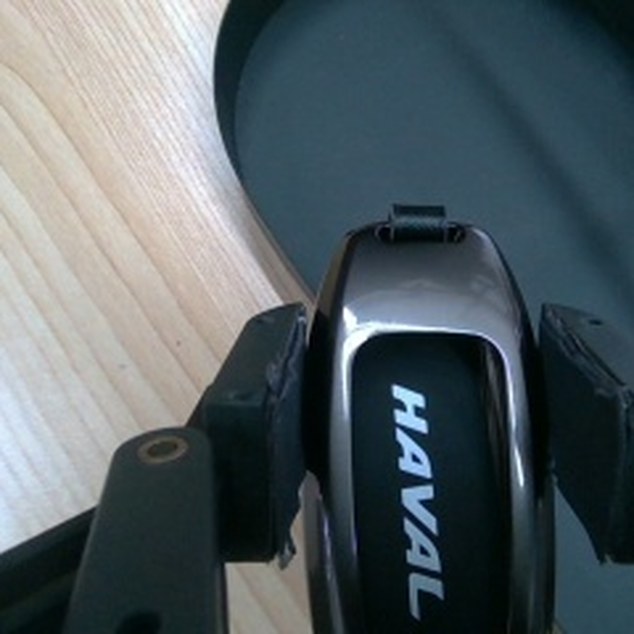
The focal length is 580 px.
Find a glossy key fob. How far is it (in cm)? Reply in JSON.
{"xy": [426, 492], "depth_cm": 8.4}
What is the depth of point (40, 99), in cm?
19.2
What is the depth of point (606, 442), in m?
0.07
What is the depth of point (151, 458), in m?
0.07
